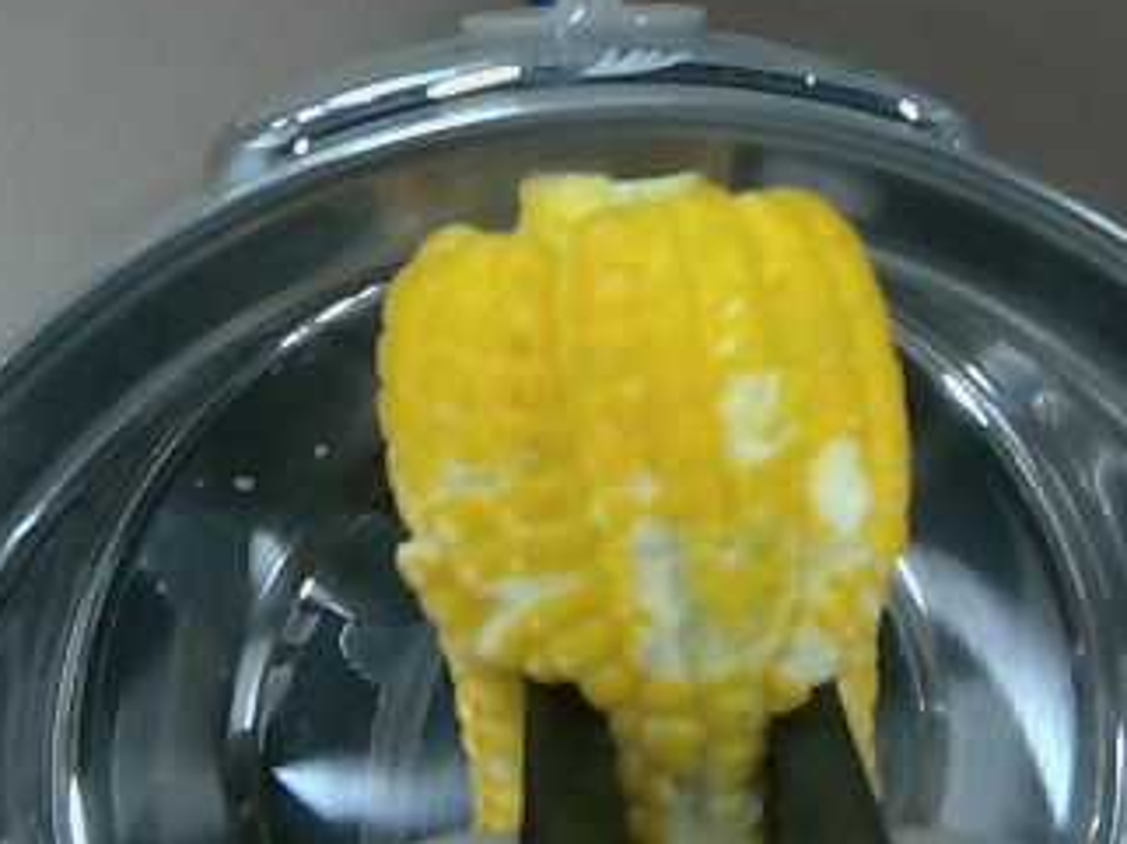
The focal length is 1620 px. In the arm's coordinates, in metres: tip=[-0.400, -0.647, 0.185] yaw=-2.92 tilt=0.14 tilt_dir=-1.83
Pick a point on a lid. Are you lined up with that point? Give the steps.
Lid: at (113, 677)
Spot straight below the gripper: (674, 767)
Error right in the picture ≈ -0.074 m
Error up in the picture ≈ -0.016 m, ignoring height (the point only appears above the landing spot because of the viewpoint)
Picture right, in the arm's axes = (cos(yaw), sin(yaw)) = (cos(-2.92), sin(-2.92)) = (-0.976, -0.220)
Picture up, in the arm's axes = (-sin(yaw), cos(yaw)) = (0.220, -0.976)
Move = error right × picture right + error up × picture up = -0.074 × (-0.976, -0.220) + (-0.016) × (0.220, -0.976) = (0.069, 0.032) m
Target = tip + move = (-0.400, -0.647) + (0.069, 0.032) = (-0.331, -0.615) m
Length of the move = √(0.069² + 0.032²) = 0.076 m
Lined up (within 0.02 m)? 0.076 ≥ 0.02, so no
